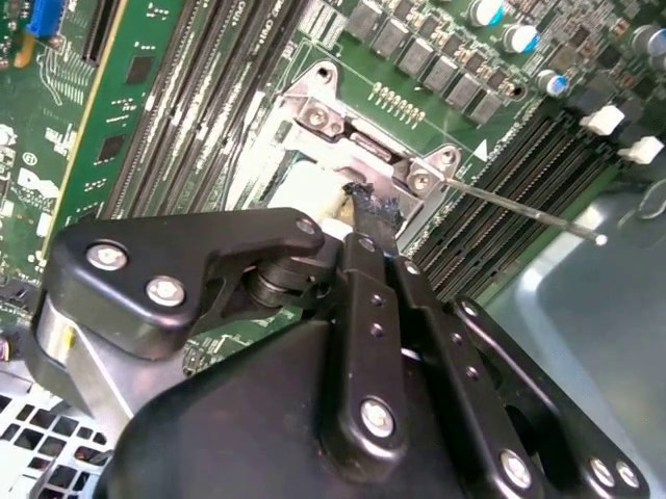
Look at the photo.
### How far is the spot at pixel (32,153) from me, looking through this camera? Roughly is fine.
Approximately 0.16m.

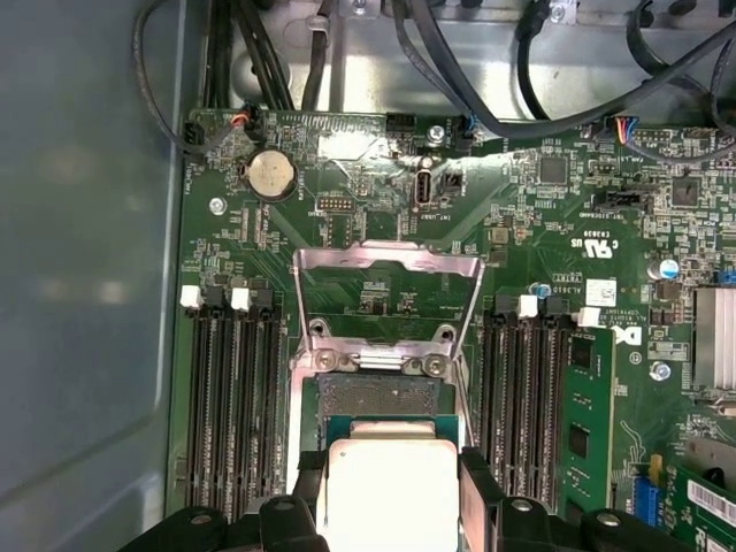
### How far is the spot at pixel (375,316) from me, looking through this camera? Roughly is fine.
Approximately 0.20m.

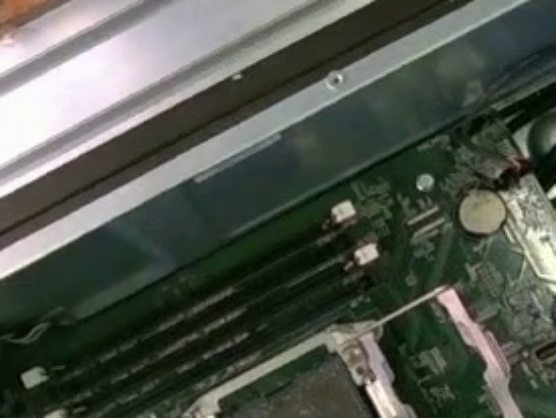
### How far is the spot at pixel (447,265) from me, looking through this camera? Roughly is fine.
Approximately 0.35m.

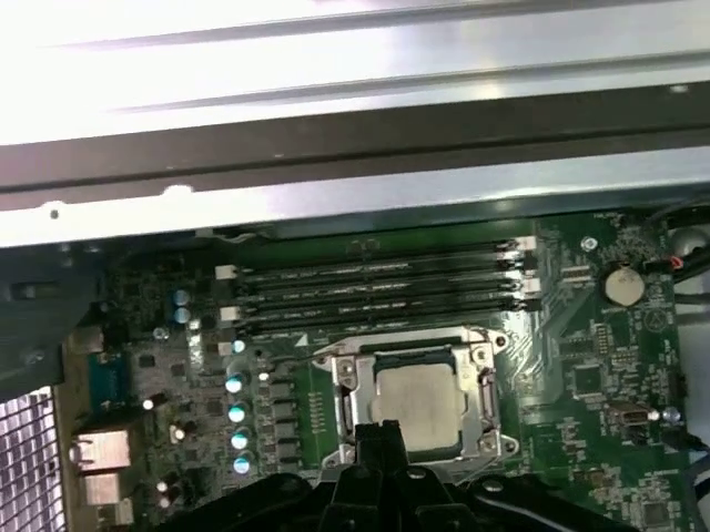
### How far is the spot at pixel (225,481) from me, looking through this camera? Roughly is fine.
Approximately 0.23m.

